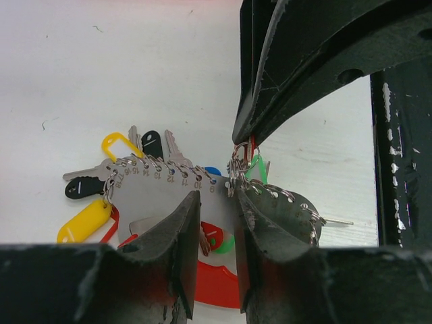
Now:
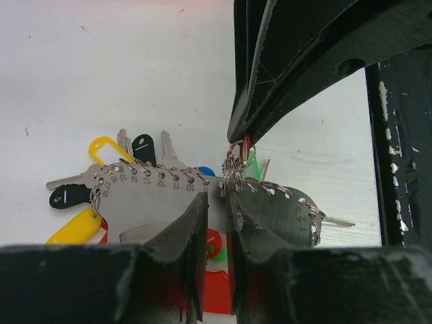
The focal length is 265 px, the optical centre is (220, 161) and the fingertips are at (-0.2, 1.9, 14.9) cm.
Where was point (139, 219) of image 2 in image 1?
[148, 210]
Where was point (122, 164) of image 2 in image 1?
[134, 158]
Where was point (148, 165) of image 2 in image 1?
[159, 160]
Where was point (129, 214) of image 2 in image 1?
[137, 205]
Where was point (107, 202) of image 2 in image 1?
[120, 193]
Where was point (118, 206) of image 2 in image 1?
[130, 197]
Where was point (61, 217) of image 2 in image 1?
[75, 207]
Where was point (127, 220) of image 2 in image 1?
[138, 211]
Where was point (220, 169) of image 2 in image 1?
[225, 168]
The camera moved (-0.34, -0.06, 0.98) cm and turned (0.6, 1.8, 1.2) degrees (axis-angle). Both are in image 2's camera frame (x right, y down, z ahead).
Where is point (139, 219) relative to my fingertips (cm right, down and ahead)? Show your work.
Same point in image 1: (148, 210)
Lens distortion: small
Without the rotation = (148, 210) rotated by (-0.6, -1.8, -1.2) degrees = (140, 215)
Shift in y = 215 - 219 = -4 px, too small to triangulate
Estimated depth ≈ 16.8 cm
Right of the camera = (x - centre x) * depth / focal length = (139 - 220) * 16.8 / 265 = -5.1 cm
Down from the camera = (y - centre y) * depth / focal length = (219 - 161) * 16.8 / 265 = 3.7 cm
From the fingertips = (right, down, depth) - fingertips = (-5.1, 3.7, 16.8) - (-0.2, 1.9, 14.9) = (-4.9, 1.8, 1.9) cm
Between the fingers? no
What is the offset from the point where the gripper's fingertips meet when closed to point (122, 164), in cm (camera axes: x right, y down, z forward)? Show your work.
Same point in image 1: (134, 158)
Lens distortion: small
Without the rotation = (134, 158) rotated by (-0.6, -1.8, -1.2) degrees = (125, 163)
Shift in x = 125 - 122 = 3 px, too small to triangulate
Estimated depth ≈ 17.4 cm
Right of the camera = (x - centre x) * depth / focal length = (122 - 220) * 17.4 / 265 = -6.4 cm
Down from the camera = (y - centre y) * depth / focal length = (164 - 161) * 17.4 / 265 = 0.2 cm
From the fingertips = (right, down, depth) - fingertips = (-6.4, 0.2, 17.4) - (-0.2, 1.9, 14.9) = (-6.2, -1.7, 2.5) cm
Between the fingers? no
